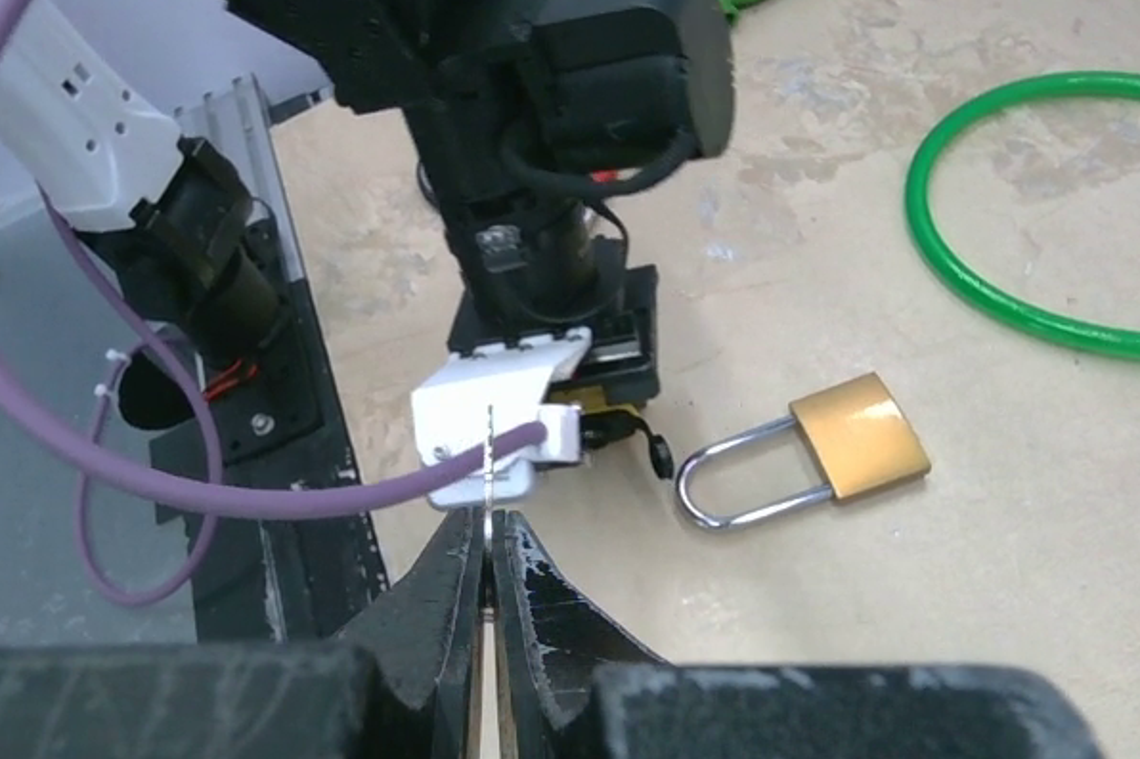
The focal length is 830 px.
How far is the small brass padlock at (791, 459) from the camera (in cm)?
39.3
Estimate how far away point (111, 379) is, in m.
0.572
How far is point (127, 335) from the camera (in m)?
0.597
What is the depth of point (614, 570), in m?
0.413
